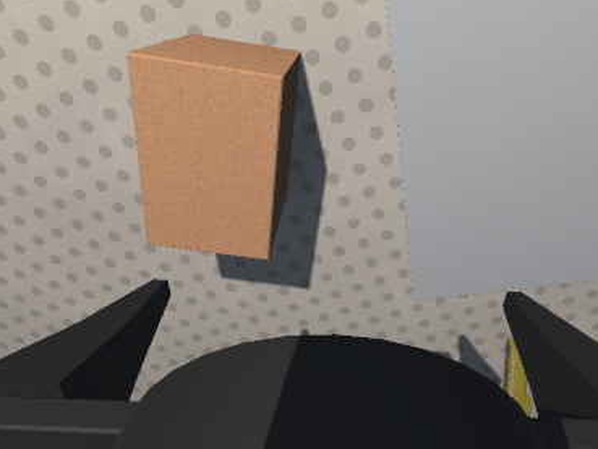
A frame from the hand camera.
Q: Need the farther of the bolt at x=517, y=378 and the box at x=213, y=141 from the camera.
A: I'd go with the bolt.
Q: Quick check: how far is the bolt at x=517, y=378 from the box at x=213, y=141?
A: Somewhere around 0.295 m.
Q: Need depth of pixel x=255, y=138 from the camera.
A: Estimated at 0.164 m.
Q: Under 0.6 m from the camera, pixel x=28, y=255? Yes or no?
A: yes
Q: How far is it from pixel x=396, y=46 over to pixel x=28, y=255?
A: 0.293 m or so.
